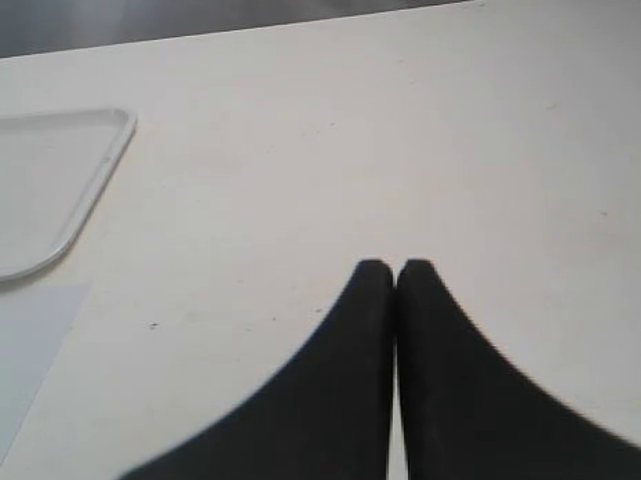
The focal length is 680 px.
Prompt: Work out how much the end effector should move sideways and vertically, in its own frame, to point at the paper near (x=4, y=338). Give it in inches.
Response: Left 7.9 inches, then down 5.6 inches.

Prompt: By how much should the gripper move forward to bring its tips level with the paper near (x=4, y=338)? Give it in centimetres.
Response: Roughly 20.9 centimetres.

